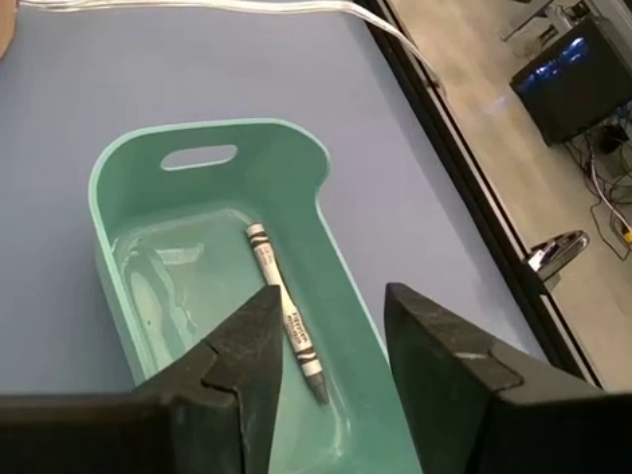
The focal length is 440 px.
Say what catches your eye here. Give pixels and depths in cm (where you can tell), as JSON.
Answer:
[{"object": "teal tray", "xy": [118, 198], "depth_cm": 16.3}, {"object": "grey crayon", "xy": [286, 314]}]

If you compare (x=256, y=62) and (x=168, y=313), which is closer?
(x=168, y=313)

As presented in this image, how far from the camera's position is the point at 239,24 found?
0.953 feet

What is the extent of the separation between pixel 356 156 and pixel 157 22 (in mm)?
147

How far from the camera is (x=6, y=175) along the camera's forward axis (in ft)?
0.58

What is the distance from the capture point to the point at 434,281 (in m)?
0.29

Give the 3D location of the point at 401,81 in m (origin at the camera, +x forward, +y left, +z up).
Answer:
(0.360, -0.069, 0.125)

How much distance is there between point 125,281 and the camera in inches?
7.22

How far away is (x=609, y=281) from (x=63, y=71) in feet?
8.22

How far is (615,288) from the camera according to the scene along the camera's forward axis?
217.5cm

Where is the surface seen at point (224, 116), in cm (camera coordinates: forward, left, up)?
(25.1, 5.3, 6.9)

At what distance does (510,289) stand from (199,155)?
24.0 cm

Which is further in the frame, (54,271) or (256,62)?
(256,62)

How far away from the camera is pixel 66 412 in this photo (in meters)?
0.04

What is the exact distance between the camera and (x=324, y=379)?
0.690 ft

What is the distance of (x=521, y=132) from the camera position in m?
2.35

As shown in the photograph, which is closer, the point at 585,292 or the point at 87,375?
the point at 87,375

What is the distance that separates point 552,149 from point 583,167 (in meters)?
0.27
